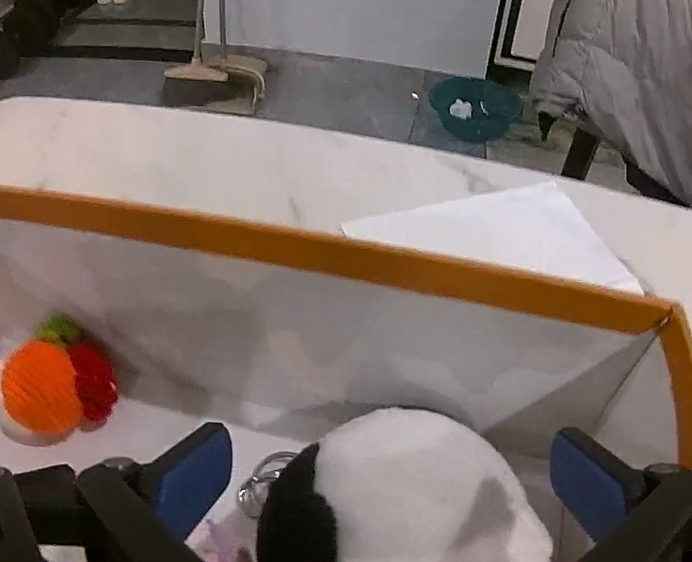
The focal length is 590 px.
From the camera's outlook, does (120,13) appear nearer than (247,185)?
No

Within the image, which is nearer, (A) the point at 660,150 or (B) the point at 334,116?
(A) the point at 660,150

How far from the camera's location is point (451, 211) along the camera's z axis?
35.1 cm

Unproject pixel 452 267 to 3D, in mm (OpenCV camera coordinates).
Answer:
(31, -4, 170)

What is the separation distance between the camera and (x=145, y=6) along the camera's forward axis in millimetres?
2256

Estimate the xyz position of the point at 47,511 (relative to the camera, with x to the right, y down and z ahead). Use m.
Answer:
(-0.048, 0.036, 0.080)

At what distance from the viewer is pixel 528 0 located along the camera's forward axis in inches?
60.53

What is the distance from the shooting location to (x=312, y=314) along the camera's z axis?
0.647 ft

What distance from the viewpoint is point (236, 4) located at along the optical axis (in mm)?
1688

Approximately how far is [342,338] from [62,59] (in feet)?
7.390

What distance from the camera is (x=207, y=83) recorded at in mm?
1674

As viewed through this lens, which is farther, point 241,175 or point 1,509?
point 241,175

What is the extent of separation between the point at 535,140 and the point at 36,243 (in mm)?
1581

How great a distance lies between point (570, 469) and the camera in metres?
0.113

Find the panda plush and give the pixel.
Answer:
(411, 495)

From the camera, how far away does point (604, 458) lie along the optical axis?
10.4 centimetres

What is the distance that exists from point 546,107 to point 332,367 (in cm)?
61.9

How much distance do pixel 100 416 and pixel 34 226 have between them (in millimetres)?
90
